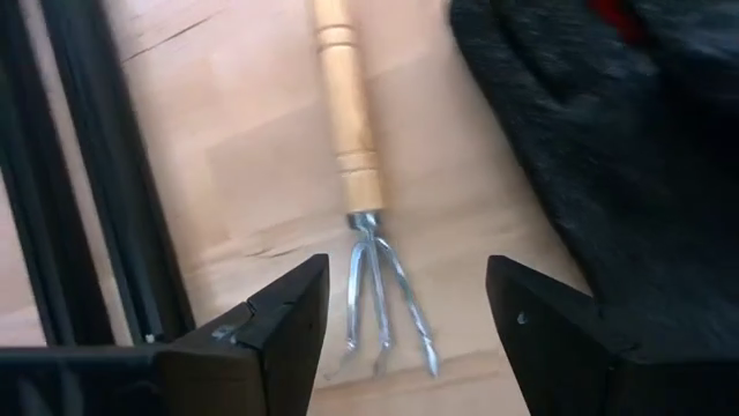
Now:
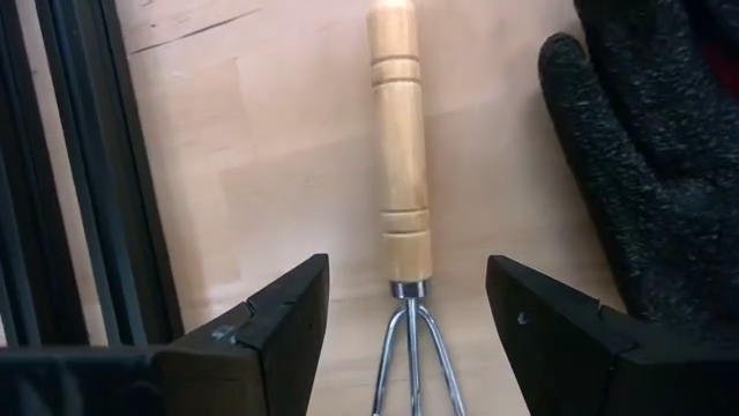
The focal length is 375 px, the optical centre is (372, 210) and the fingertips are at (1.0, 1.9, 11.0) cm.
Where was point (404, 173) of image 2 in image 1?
[348, 121]
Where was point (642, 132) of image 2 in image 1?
[535, 60]
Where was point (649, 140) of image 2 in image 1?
[542, 66]
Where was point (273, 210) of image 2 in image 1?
[252, 176]
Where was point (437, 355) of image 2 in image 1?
[397, 279]
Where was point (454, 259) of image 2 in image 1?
[404, 194]
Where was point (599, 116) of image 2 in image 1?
[498, 50]
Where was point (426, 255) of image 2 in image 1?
[377, 189]
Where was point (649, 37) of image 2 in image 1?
out of view
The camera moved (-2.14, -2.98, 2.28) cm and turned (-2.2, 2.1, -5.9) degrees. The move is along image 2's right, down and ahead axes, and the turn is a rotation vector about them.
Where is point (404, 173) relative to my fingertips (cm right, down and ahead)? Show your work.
Same point in image 1: (348, 121)
Lens distortion: small
Without the rotation = (348, 121) rotated by (2.2, -2.1, 5.9) degrees = (344, 103)
Shift in y = 103 - 173 = -70 px
Pixels from centre = 103 - 210 = -107 px
Depth = (focal length * move down - pixels from centre * move ahead) / shift = (375 * (-2.98) - (-107) * 2.28) / (-70) = (-1117.5 - (-243.96)) / (-70) = -873.54 / (-70) = 12.5 cm
Right of the camera = (x - centre x) * depth / focal length = (404 - 372) * 12.5 / 375 = 1.1 cm
Down from the camera = (y - centre y) * depth / focal length = (173 - 210) * 12.5 / 375 = -1.2 cm
From the fingertips = (right, down, depth) - fingertips = (1.1, -1.2, 12.5) - (1.0, 1.9, 11.0) = (0.1, -3.1, 1.5) cm
Would closing now pinch that exact spot? no
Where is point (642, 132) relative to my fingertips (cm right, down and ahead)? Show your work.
Same point in image 1: (535, 60)
Lens distortion: small
Without the rotation = (535, 60) rotated by (2.2, -2.1, 5.9) degrees = (536, 63)
Shift in x = 536 - 642 = -106 px
Pixels from centre = 536 - 372 = 164 px
Depth = (focal length * move right - pixels from centre * move ahead) / shift = (375 * (-2.14) - 164 * 2.28) / (-106) = (-802.5 - 373.92) / (-106) = -1176.42 / (-106) = 11.1 cm
Right of the camera = (x - centre x) * depth / focal length = (642 - 372) * 11.1 / 375 = 8.0 cm
Down from the camera = (y - centre y) * depth / focal length = (132 - 210) * 11.1 / 375 = -2.3 cm
From the fingertips = (right, down, depth) - fingertips = (8.0, -2.3, 11.1) - (1.0, 1.9, 11.0) = (7.0, -4.2, 0.1) cm
Would closing now pinch that exact spot? no
